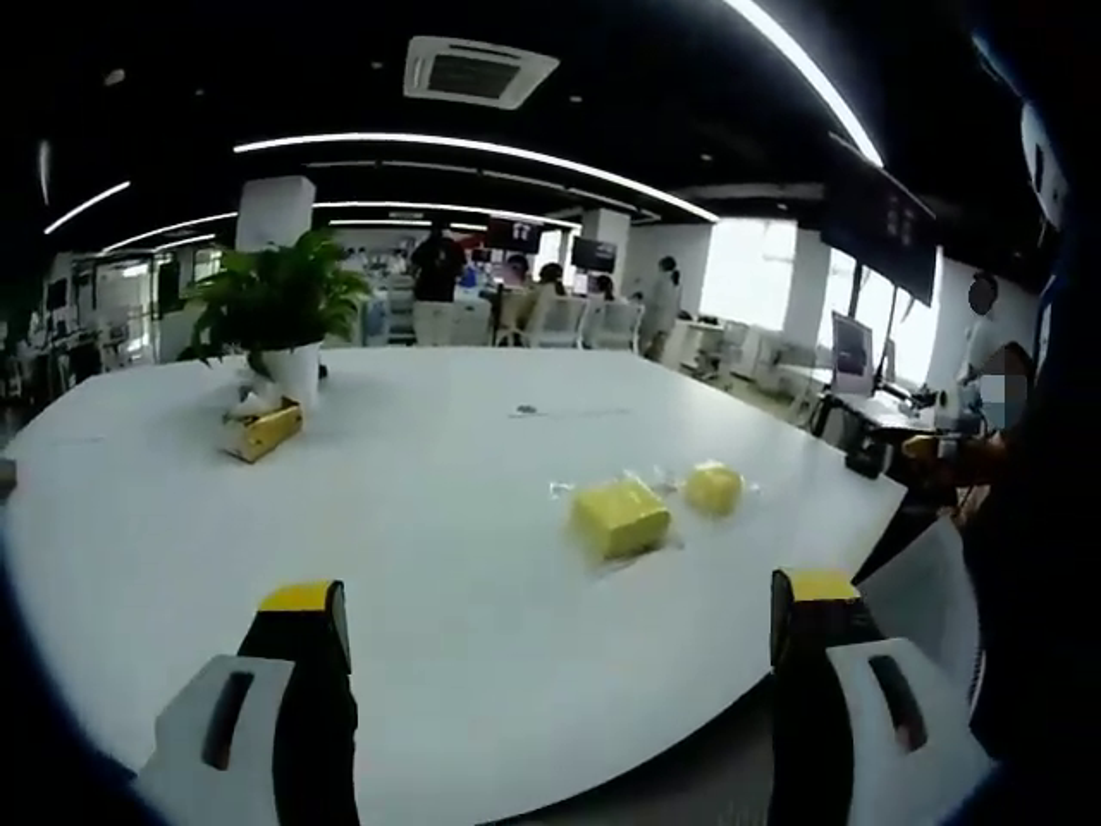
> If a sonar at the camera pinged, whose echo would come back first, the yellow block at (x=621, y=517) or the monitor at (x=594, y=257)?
the yellow block
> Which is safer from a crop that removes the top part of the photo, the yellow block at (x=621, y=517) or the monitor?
the yellow block
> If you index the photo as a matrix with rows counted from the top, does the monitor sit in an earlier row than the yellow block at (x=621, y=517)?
yes
